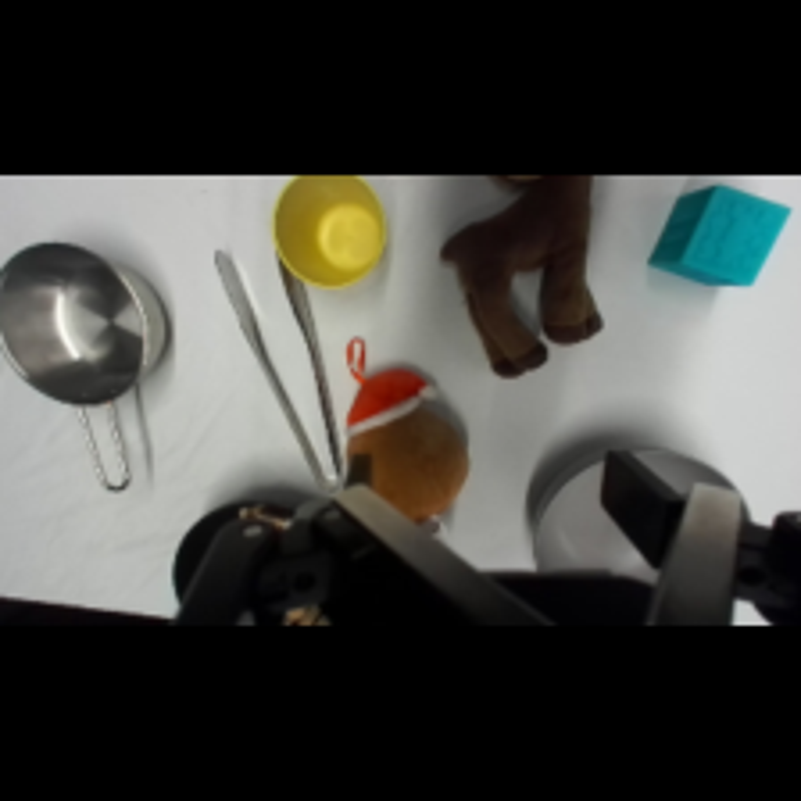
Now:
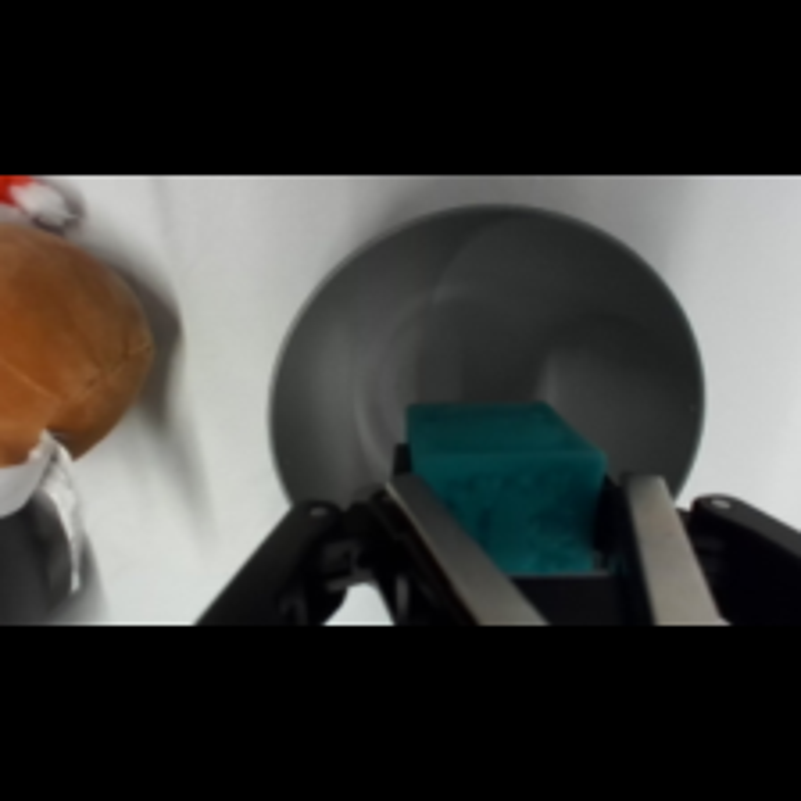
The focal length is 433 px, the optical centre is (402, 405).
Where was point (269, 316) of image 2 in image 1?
[514, 456]
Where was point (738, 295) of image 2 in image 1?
[763, 484]
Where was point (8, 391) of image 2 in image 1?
[433, 495]
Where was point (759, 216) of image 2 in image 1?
[779, 448]
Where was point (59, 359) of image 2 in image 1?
[451, 482]
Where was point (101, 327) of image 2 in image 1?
[462, 466]
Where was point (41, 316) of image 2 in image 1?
[449, 463]
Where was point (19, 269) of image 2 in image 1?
[441, 440]
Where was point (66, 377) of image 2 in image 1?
[451, 490]
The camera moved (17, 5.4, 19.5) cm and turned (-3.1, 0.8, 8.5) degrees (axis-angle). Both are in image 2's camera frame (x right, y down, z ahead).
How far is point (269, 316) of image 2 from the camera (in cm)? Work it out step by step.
Same point in image 1: (514, 456)
Lens distortion: small
Without the rotation = (514, 456) rotated by (3.1, -0.8, -8.5) degrees = (512, 416)
Parallax in x = 512 − 269 = 243 px
Pixels from centre = 512 − 402 = 110 px
Depth = (focal length × move right − pixels from centre × move ahead) / parallax = (433 × 17 − 110 × 19.5) / 243 = (7361 − 2145) / 243 = 5216 / 243 = 21.5 cm
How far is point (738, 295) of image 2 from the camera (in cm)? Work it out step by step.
Same point in image 1: (763, 484)
Lens distortion: small
Without the rotation = (763, 484) rotated by (3.1, -0.8, -8.5) degrees = (757, 407)
Parallax in y = 407 − 295 = 112 px
Pixels from centre = 407 − 405 = 2 px
Depth = (focal length × move down − pixels from centre × move ahead) / parallax = (433 × 5.4 − 2 × 19.5) / 112 = (2338.2 − 39) / 112 = 2299.2 / 112 = 20.5 cm
